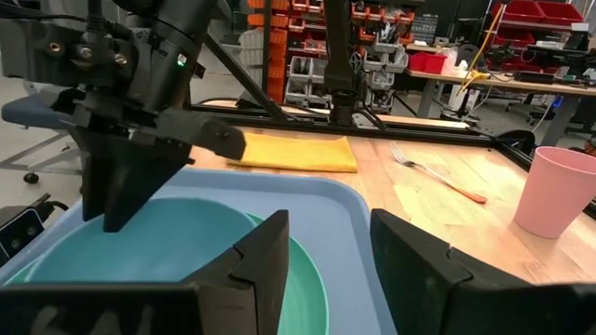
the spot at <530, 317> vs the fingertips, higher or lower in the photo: Lower.
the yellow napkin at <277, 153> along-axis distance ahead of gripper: 17 inches.
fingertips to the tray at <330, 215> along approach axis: 10 inches.
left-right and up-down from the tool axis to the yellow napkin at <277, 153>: Left: 2 inches; down: 4 inches.
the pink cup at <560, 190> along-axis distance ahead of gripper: 10 inches.
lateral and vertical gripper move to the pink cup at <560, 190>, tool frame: Right: 12 inches; down: 4 inches.
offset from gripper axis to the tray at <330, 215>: Right: 1 inch; down: 6 inches.
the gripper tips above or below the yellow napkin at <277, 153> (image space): Below.
